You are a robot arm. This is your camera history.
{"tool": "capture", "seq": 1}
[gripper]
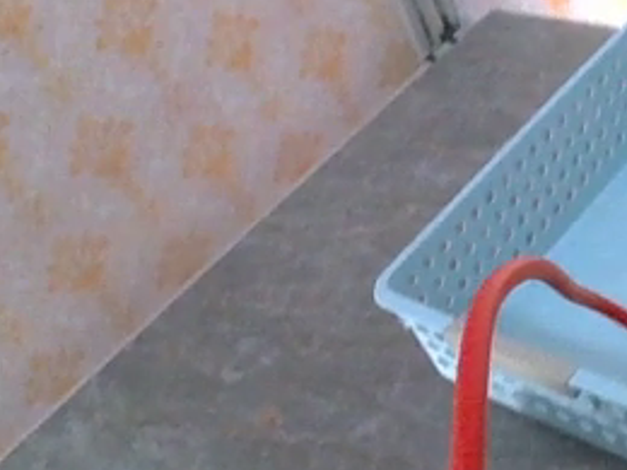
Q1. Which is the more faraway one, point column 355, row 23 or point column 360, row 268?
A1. point column 355, row 23

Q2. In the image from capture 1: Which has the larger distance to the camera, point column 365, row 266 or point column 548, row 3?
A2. point column 548, row 3

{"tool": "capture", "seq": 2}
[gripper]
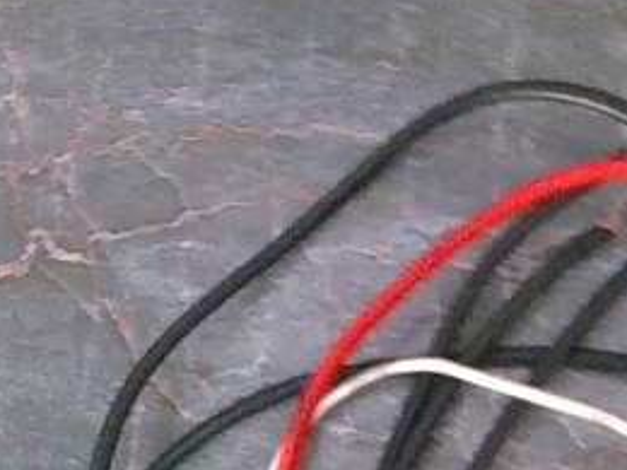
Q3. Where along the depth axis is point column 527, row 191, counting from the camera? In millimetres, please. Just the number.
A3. 143

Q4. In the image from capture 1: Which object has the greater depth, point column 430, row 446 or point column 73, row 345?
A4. point column 73, row 345

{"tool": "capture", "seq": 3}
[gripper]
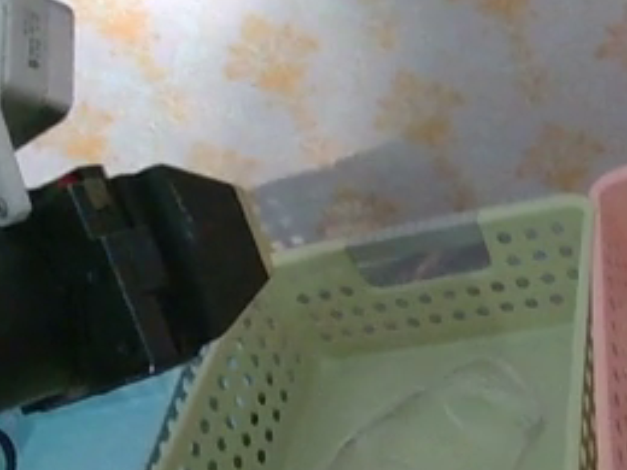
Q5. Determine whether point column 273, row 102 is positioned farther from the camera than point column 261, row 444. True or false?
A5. true

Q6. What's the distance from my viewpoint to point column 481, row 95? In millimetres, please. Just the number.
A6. 578

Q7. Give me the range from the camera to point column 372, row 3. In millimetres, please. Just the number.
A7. 557

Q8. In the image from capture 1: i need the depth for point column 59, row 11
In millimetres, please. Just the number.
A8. 729

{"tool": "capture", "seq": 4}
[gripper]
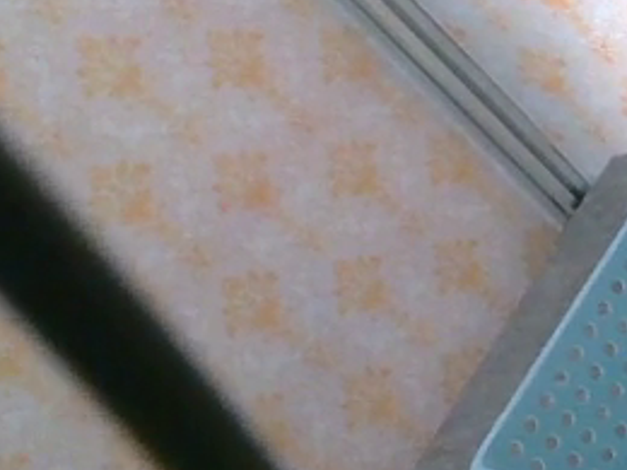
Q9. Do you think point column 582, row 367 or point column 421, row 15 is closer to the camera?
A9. point column 582, row 367

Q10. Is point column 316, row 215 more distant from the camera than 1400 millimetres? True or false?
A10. false

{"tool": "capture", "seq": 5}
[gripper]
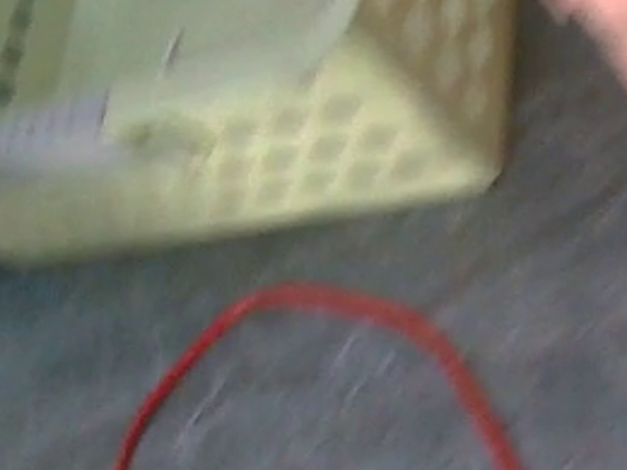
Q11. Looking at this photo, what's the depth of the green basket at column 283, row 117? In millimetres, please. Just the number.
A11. 221

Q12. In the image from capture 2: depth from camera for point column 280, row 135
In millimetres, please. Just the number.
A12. 175

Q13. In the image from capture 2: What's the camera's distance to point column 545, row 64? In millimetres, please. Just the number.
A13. 164

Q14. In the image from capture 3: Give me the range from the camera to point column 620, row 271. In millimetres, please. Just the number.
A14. 466

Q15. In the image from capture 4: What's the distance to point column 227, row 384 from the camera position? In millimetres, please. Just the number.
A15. 726

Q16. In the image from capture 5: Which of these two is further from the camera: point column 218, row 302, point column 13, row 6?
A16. point column 13, row 6

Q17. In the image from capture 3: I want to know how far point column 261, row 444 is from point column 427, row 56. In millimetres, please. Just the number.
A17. 246

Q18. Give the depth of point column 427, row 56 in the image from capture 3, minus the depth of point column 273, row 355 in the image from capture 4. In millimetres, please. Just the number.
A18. -171

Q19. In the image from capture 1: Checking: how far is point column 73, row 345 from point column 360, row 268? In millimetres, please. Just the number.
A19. 263

